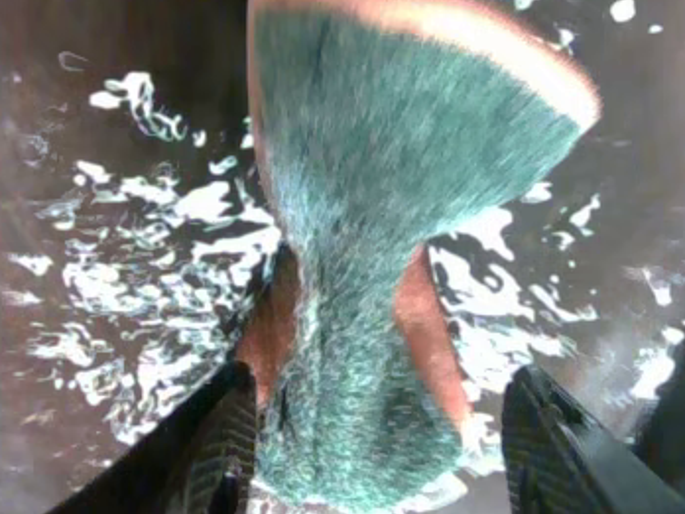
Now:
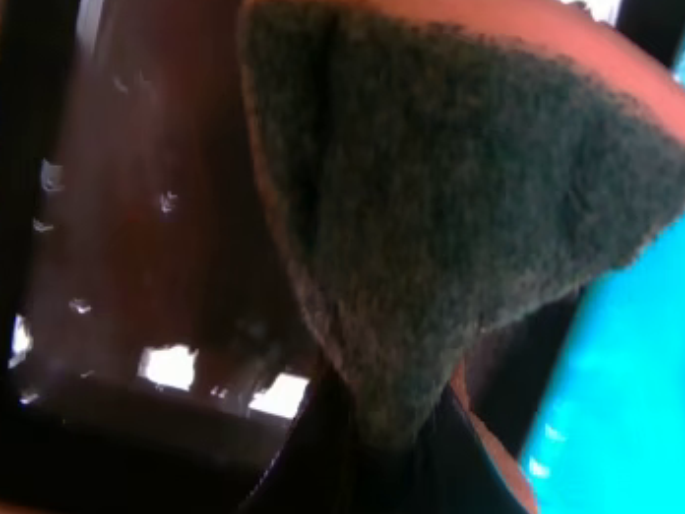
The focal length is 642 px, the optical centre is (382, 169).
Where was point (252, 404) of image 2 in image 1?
out of view
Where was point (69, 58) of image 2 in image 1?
out of view
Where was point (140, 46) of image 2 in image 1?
out of view
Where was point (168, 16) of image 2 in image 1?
out of view
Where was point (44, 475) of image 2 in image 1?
out of view
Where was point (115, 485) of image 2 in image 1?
out of view
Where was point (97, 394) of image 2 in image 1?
out of view
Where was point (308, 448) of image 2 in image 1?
on the gripper
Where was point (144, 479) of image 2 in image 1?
out of view
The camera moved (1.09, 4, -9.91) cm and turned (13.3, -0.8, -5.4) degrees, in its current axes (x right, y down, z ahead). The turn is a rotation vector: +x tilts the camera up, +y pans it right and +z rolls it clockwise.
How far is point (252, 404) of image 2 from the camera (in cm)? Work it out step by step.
Match in image 1: out of view, so can't triangulate
Estimated depth ≈ 23.7 cm
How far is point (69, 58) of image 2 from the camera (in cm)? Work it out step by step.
Match in image 1: out of view, so can't triangulate
Estimated depth ≈ 21.1 cm
